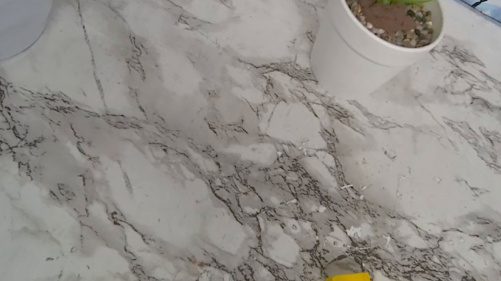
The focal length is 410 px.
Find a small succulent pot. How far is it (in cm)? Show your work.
Location: (376, 37)
Opposite edges: (321, 15), (424, 55)
Size in pixels = sqrt((424 - 321)**2 + (55 - 15)**2) = 110 px
Real size ~ 8.3 cm
Depth = focal length * real size / size in pixels = 410 * 8.3 / 110 = 30.9 cm
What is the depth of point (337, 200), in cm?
32.6
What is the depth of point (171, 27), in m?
0.351
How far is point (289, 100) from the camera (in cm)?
35.2
